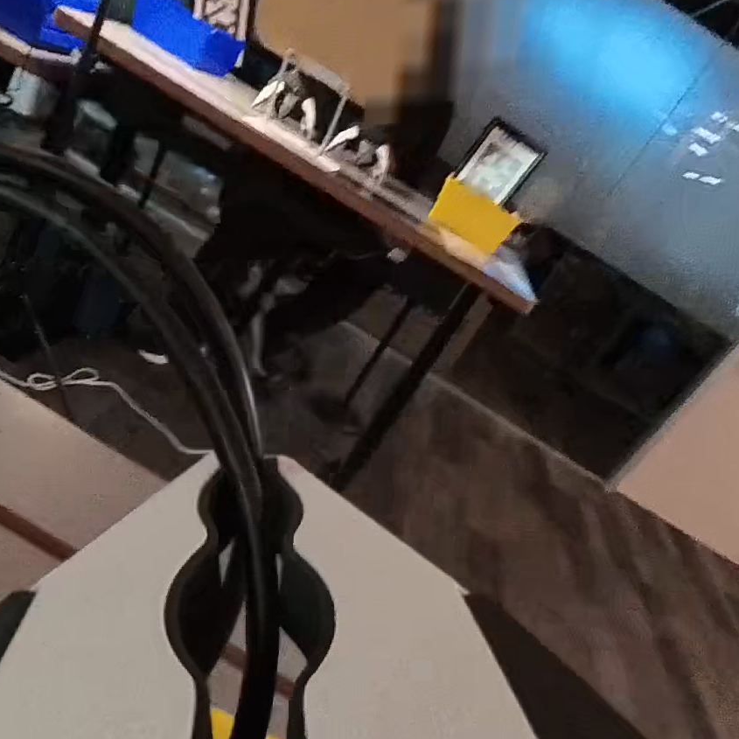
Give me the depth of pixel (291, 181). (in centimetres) approx. 174.9 centimetres
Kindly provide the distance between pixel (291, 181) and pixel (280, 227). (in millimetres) approx. 102 millimetres
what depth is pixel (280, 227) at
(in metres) approx. 1.755 metres
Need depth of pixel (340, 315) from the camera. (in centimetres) approx. 267.4 centimetres
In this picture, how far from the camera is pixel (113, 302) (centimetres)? approx. 224.7 centimetres
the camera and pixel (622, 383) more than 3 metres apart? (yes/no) yes
